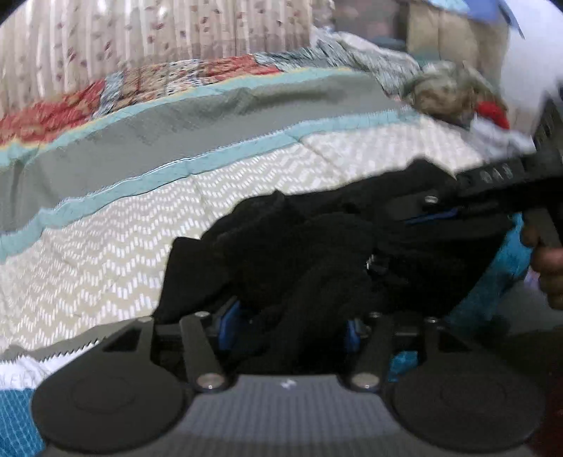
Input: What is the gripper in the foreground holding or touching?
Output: Black fabric
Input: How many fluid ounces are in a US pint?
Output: There are 16 US fluid ounces in a US pint.
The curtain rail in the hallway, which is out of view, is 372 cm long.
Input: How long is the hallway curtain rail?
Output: 372 cm
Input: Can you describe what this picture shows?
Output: A gripper reaches over a bed with a patterned, striped cover where a dark piece of clothing or cloth lies bunched up, with more fabrics piled in the background.
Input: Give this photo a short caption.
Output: Handling dark fabric on a bed
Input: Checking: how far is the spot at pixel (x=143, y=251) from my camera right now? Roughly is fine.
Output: From the lens, the spot at pixel (x=143, y=251) is about 29 cm away.
